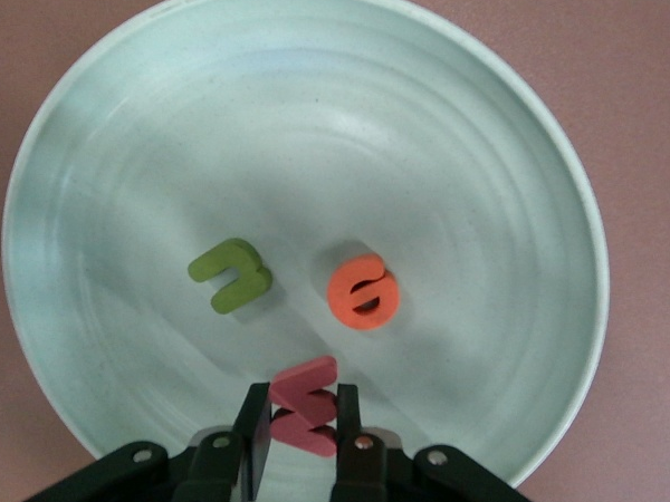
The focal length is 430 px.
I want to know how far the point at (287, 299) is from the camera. 16.4 centimetres
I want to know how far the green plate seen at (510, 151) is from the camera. 13.2 centimetres
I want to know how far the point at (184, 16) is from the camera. 12.0 centimetres
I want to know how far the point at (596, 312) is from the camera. 12.9 centimetres
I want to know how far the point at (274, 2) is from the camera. 11.9 centimetres
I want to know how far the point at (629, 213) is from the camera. 14.6 centimetres
